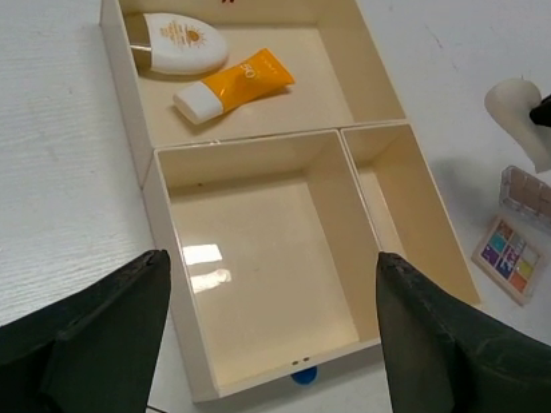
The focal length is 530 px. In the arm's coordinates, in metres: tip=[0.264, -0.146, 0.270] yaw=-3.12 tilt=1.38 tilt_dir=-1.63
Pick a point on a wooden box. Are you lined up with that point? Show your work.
Wooden box: at (147, 163)
Spot straight below the gripper: (137, 383)
Error right in the picture ≈ -0.020 m
Error up in the picture ≈ 0.142 m
Picture right, in the arm's axes = (cos(yaw), sin(yaw)) = (cos(-3.12), sin(-3.12)) = (-1.000, -0.022)
Picture up, in the arm's axes = (-sin(yaw), cos(yaw)) = (0.022, -1.000)
Move = error right · picture right + error up · picture up = -0.020 · (-1.000, -0.022) + 0.142 · (0.022, -1.000) = (0.023, -0.142) m
New position = tip + move = (0.264, -0.146) + (0.023, -0.142) = (0.287, -0.288) m
Length of the move = √(0.023² + (-0.142)²) = 0.144 m
Lined up (within 0.02 m)? 0.144 ≥ 0.02, so no
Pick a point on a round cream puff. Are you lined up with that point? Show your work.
Round cream puff: at (520, 112)
Spot straight below the gripper: (137, 383)
Error right in the picture ≈ 0.272 m
Error up in the picture ≈ 0.222 m
Picture right, in the arm's axes = (cos(yaw), sin(yaw)) = (cos(-3.12), sin(-3.12)) = (-1.000, -0.022)
Picture up, in the arm's axes = (-sin(yaw), cos(yaw)) = (0.022, -1.000)
Move = error right · picture right + error up · picture up = 0.272 · (-1.000, -0.022) + 0.222 · (0.022, -1.000) = (-0.267, -0.228) m
New position = tip + move = (0.264, -0.146) + (-0.267, -0.228) = (-0.003, -0.374) m
Length of the move = √((-0.267)² + (-0.228)²) = 0.351 m
Lined up (within 0.02 m)? 0.351 ≥ 0.02, so no
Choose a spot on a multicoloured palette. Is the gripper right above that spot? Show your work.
Multicoloured palette: at (508, 258)
Spot straight below the gripper: (137, 383)
Error right in the picture ≈ 0.345 m
Error up in the picture ≈ 0.141 m
Picture right, in the arm's axes = (cos(yaw), sin(yaw)) = (cos(-3.12), sin(-3.12)) = (-1.000, -0.022)
Picture up, in the arm's axes = (-sin(yaw), cos(yaw)) = (0.022, -1.000)
Move = error right · picture right + error up · picture up = 0.345 · (-1.000, -0.022) + 0.141 · (0.022, -1.000) = (-0.342, -0.149) m
New position = tip + move = (0.264, -0.146) + (-0.342, -0.149) = (-0.078, -0.295) m
Length of the move = √((-0.342)² + (-0.149)²) = 0.373 m
Lined up (within 0.02 m)? 0.373 ≥ 0.02, so no
